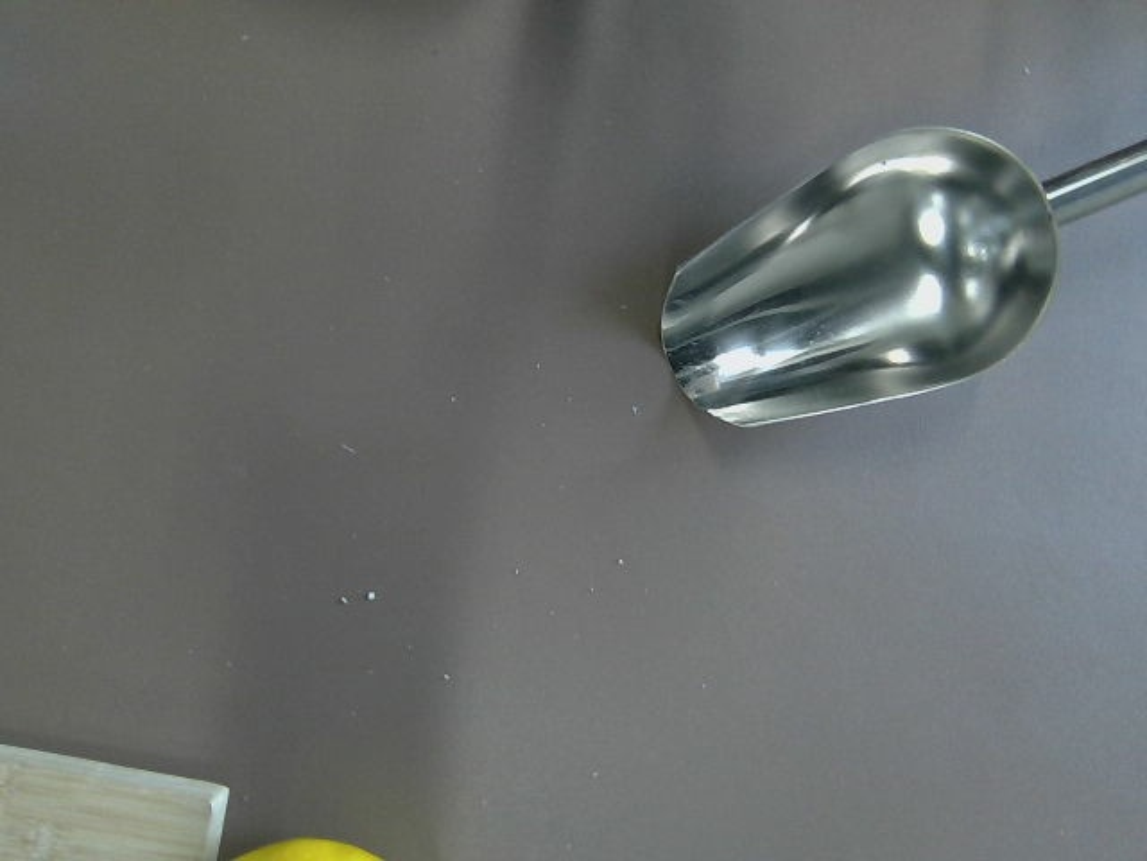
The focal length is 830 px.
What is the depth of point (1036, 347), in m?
0.353
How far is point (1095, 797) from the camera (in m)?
0.349
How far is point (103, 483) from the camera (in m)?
0.335
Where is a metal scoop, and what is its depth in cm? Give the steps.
Position in the image: (898, 273)
Opposite edges: (857, 151), (969, 376)
Size in the image = sqrt((969 - 857)^2 + (376 - 151)^2) = 251 px
Real size: about 9.7 cm
Depth = focal length * real size / size in the image = 830 * 9.7 / 251 = 32.1 cm
